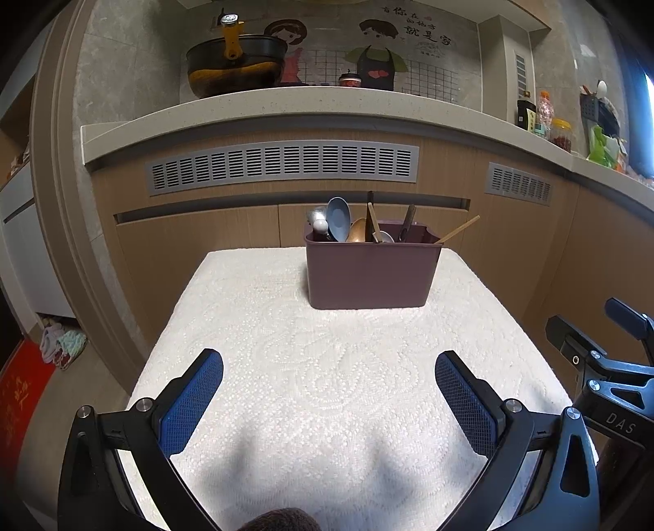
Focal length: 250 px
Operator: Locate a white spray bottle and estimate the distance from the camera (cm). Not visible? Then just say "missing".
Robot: missing
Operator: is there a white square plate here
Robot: No.
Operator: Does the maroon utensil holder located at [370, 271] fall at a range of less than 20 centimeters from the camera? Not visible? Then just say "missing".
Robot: No.
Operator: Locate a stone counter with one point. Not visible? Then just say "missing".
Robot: [285, 104]
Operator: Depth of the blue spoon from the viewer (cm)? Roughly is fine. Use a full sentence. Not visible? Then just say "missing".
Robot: The scene depth at the blue spoon is 34 centimeters.
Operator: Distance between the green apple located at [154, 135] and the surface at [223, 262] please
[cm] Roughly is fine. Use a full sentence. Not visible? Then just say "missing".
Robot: missing
